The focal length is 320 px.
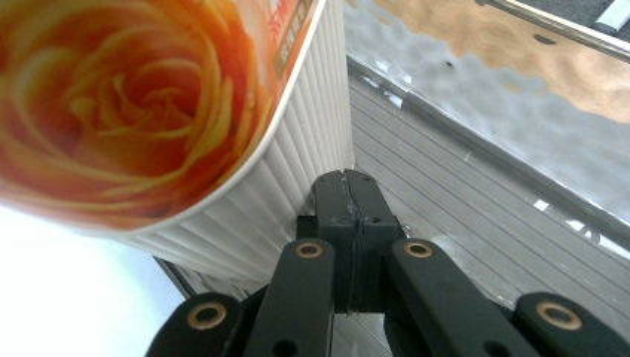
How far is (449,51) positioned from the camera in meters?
0.158

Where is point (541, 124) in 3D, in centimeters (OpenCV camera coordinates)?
(10.6, -2.5, 15.0)

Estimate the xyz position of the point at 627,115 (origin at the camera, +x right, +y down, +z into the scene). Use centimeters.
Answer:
(11.7, -2.3, 12.0)

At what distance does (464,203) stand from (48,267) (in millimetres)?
232

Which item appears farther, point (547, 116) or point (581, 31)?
point (547, 116)

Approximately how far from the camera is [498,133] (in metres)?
0.174

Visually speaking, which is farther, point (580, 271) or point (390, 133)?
point (390, 133)

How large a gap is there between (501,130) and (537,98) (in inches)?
1.19

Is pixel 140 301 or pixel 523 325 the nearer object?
pixel 523 325

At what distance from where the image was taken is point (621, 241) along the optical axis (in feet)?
0.492

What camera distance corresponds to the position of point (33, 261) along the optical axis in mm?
185

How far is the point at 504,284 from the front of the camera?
149mm

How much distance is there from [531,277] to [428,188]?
62 millimetres

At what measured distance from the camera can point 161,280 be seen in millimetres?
170

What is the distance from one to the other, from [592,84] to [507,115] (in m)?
0.041

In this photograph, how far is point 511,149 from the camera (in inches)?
6.83

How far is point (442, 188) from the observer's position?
0.172 meters

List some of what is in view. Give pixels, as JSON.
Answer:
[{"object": "orange rose label", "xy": [150, 112]}]
